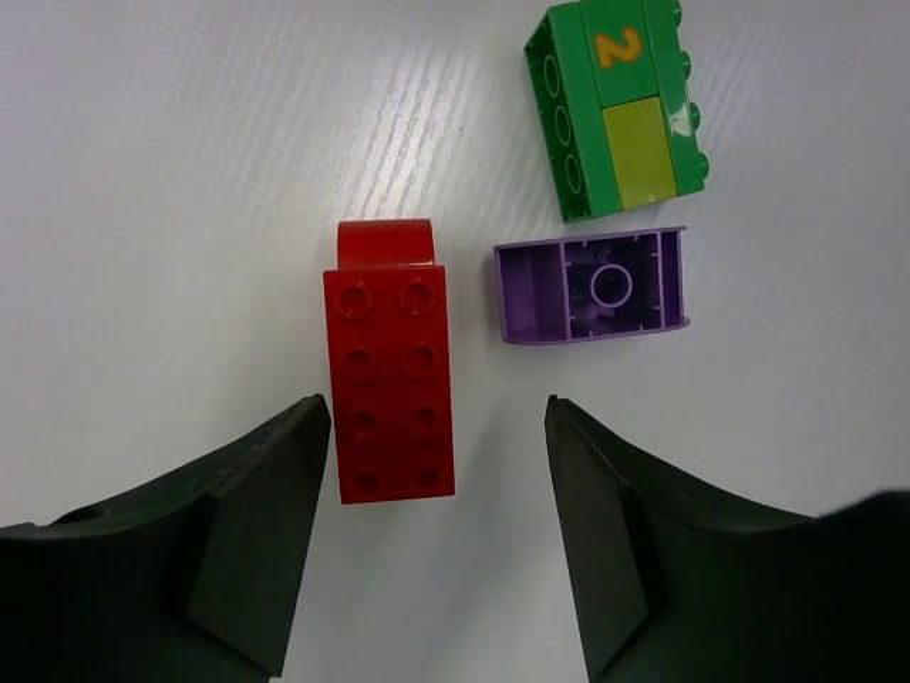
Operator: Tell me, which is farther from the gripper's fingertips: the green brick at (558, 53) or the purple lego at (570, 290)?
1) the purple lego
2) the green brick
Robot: 2)
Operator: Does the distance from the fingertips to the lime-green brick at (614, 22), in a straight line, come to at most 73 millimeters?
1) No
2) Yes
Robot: 1)
